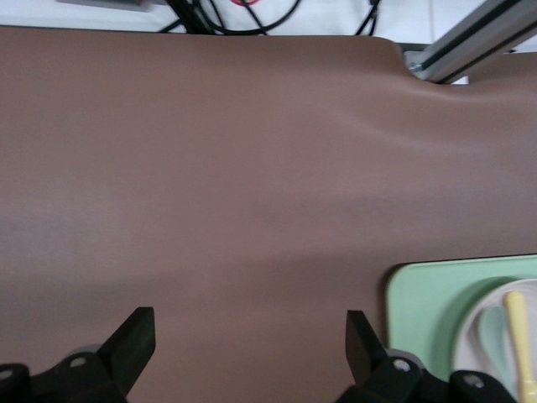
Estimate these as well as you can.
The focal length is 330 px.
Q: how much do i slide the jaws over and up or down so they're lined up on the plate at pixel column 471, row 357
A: The in-plane displacement between the gripper axis and the plate at pixel column 471, row 357 amounts to 0.238m to the right and 0.129m down.
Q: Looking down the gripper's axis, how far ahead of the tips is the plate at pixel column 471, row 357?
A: The axial distance from the jaws to the plate at pixel column 471, row 357 is 0.193m.
